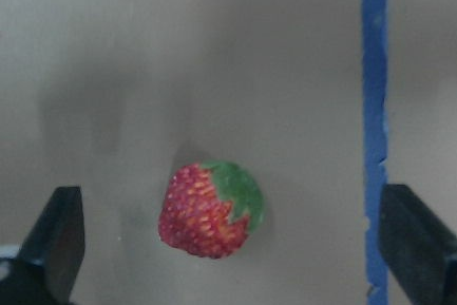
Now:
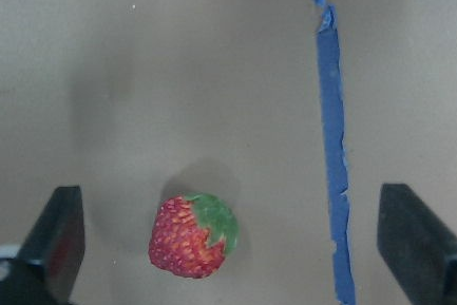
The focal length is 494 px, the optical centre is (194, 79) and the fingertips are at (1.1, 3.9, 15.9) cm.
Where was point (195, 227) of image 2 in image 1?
[215, 200]
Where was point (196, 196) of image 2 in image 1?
[215, 164]
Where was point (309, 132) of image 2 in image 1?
[346, 91]
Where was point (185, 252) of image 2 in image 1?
[202, 228]
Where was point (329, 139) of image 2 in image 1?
[369, 100]
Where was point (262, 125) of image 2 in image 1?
[292, 82]
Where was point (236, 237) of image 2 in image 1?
[262, 212]
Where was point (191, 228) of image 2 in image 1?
[210, 201]
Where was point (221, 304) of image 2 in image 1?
[239, 287]
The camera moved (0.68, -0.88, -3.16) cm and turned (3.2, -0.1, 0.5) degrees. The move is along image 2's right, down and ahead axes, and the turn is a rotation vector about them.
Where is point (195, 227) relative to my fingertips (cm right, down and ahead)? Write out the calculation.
In image 1: (215, 200)
Lens distortion: small
Without the rotation = (215, 200) rotated by (-3.2, 0.1, -0.5) degrees = (217, 229)
Parallax in x = 217 − 195 = 22 px
Pixels from centre = 217 − 194 = 23 px
Depth = (focal length × move right − pixels from centre × move ahead) / parallax = (494 × 0.68 − 23 × (-3.16)) / 22 = (335.92 − (-72.68)) / 22 = 408.6 / 22 = 18.6 cm
Right of the camera = (x − centre x) × depth / focal length = (195 − 194) × 18.6 / 494 = 0.0 cm
Down from the camera = (y − centre y) × depth / focal length = (227 − 79) × 18.6 / 494 = 5.6 cm
Offset = (right, down, depth) − fingertips = (0.0, 5.6, 18.6) − (1.1, 3.9, 15.9) = (-1.1, 1.7, 2.7) cm
Between the fingers? no
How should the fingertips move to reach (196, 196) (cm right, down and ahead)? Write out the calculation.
In image 1: (215, 164)
Lens distortion: small
Without the rotation = (215, 164) rotated by (-3.2, 0.1, -0.5) degrees = (217, 193)
Parallax in x = 217 − 196 = 21 px
Pixels from centre = 217 − 194 = 23 px
Depth = (focal length × move right − pixels from centre × move ahead) / parallax = (494 × 0.68 − 23 × (-3.16)) / 21 = (335.92 − (-72.68)) / 21 = 408.6 / 21 = 19.5 cm
Right of the camera = (x − centre x) × depth / focal length = (196 − 194) × 19.5 / 494 = 0.1 cm
Down from the camera = (y − centre y) × depth / focal length = (196 − 79) × 19.5 / 494 = 4.6 cm
Offset = (right, down, depth) − fingertips = (0.1, 4.6, 19.5) − (1.1, 3.9, 15.9) = (-1.0, 0.7, 3.6) cm
Between the fingers? no
